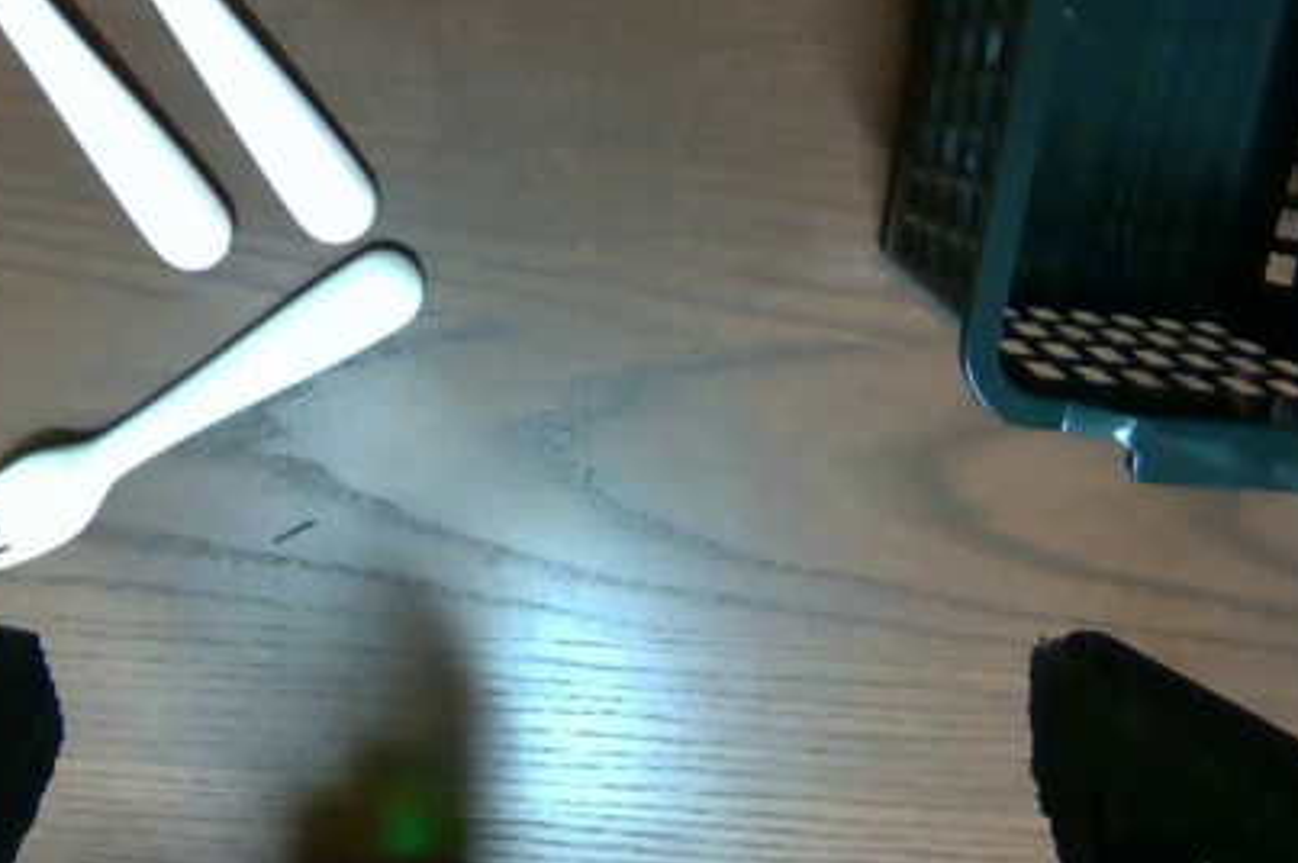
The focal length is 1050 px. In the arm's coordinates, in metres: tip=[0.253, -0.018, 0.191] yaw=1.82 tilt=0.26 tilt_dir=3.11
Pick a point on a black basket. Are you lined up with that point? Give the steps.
Black basket: at (1215, 220)
Spot straight below the gripper: (469, 290)
Error right in the picture ≈ 0.213 m
Error up in the picture ≈ 0.022 m
Picture right, in the arm's axes = (cos(yaw), sin(yaw)) = (cos(1.82), sin(1.82)) = (-0.247, 0.969)
Picture up, in the arm's axes = (-sin(yaw), cos(yaw)) = (-0.969, -0.247)
Move = error right × picture right + error up × picture up = 0.213 × (-0.247, 0.969) + 0.022 × (-0.969, -0.247) = (-0.074, 0.201) m
New position = tip + move = (0.253, -0.018) + (-0.074, 0.201) = (0.179, 0.183) m
Length of the move = √((-0.074)² + 0.201²) = 0.214 m
Lined up (within 0.02 m)? 0.214 ≥ 0.02, so no
